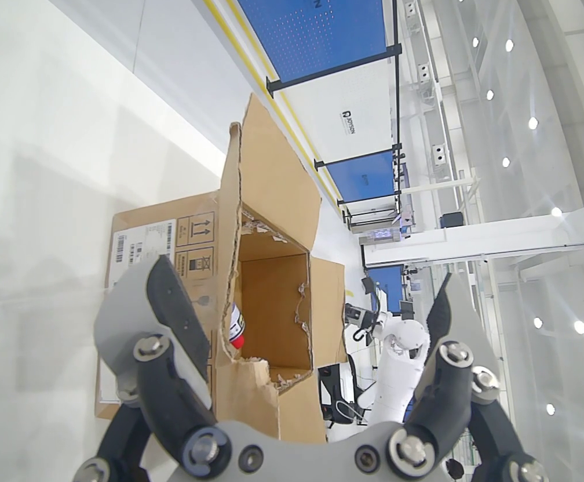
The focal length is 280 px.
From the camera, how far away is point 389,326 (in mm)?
703

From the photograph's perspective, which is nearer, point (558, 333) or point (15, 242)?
point (15, 242)

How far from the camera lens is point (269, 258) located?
0.60m

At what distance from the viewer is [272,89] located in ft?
8.32

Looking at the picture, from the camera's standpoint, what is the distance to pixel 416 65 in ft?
19.05

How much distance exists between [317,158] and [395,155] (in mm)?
996

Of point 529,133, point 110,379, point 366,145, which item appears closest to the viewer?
point 110,379

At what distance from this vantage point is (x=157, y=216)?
1.074ft

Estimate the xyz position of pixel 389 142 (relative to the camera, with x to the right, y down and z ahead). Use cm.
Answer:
(114.6, -116.3, 329.2)

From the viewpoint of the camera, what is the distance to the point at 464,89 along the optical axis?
620.1 cm

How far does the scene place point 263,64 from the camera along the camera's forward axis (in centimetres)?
239.9

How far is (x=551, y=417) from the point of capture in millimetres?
4640

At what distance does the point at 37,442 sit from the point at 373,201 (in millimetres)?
5078

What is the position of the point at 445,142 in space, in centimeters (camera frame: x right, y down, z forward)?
(334.6, -215.4, 595.1)

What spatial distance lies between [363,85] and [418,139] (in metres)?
4.10

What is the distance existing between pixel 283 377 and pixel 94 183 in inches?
15.31

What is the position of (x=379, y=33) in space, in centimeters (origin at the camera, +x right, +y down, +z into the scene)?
(63.6, -151.5, 204.9)

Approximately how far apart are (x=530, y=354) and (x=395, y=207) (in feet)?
14.45

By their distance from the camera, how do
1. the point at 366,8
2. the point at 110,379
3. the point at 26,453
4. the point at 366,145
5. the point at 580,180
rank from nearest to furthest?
the point at 26,453
the point at 110,379
the point at 366,8
the point at 366,145
the point at 580,180

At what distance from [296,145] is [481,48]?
580.8 cm

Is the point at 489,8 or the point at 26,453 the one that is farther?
the point at 489,8

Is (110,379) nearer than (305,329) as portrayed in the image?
Yes

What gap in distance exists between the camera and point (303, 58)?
2.31 meters
